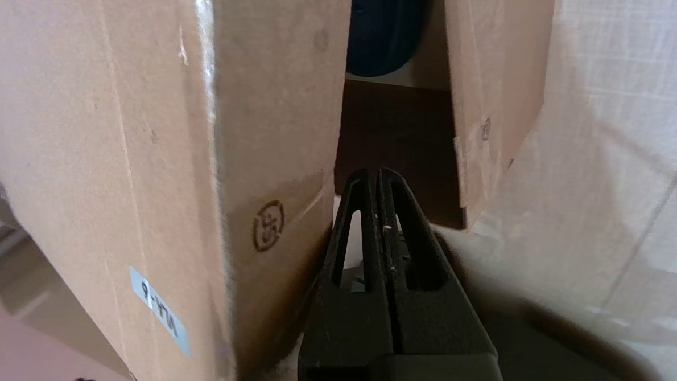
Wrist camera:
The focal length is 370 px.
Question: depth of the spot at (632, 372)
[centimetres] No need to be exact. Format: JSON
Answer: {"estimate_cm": 35}

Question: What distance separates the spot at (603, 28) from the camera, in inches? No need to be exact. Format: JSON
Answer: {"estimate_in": 8}

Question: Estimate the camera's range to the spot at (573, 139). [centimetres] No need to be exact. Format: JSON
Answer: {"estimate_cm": 25}

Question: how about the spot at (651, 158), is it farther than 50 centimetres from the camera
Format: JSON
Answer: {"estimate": false}

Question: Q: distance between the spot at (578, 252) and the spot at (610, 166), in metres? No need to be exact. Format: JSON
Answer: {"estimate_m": 0.09}

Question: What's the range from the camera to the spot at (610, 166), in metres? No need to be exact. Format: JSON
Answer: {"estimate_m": 0.24}

